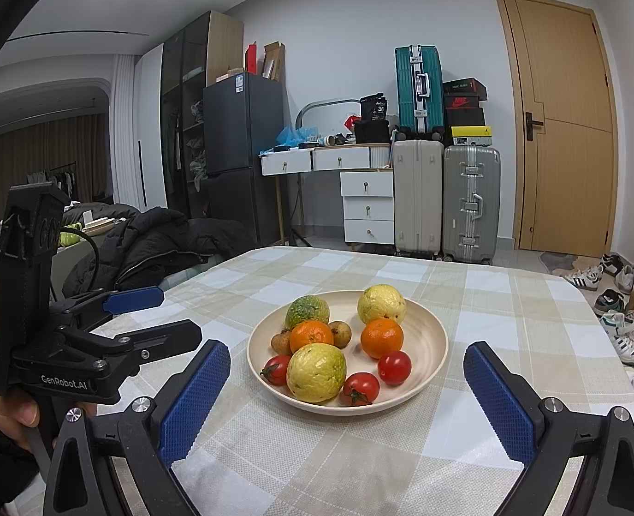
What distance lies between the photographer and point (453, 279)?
425mm

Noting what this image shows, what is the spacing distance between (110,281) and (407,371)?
2.398 feet

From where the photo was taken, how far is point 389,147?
1.632 metres

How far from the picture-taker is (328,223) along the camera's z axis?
93.19 inches

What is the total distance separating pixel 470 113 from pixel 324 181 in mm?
1250

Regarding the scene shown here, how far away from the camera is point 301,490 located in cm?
14.0

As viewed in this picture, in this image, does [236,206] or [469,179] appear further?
[236,206]

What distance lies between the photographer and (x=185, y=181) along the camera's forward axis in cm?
257.5

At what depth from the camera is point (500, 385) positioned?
0.230 ft

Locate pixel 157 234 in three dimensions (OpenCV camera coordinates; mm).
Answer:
(-483, -73, 753)

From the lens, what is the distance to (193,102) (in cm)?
226.2

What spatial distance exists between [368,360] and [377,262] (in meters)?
0.282

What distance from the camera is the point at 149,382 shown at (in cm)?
24.7

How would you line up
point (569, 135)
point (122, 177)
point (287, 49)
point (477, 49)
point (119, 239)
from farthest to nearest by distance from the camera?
1. point (122, 177)
2. point (287, 49)
3. point (477, 49)
4. point (569, 135)
5. point (119, 239)

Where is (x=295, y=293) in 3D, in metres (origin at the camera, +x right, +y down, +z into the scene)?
(-0.033, 0.054, 0.430)

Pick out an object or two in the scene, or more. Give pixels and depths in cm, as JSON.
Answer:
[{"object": "green-yellow fruit", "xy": [307, 312], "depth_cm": 29.1}, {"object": "cream plate", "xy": [431, 330], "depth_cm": 27.2}]

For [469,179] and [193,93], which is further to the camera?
[193,93]

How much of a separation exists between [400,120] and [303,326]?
164.0 cm
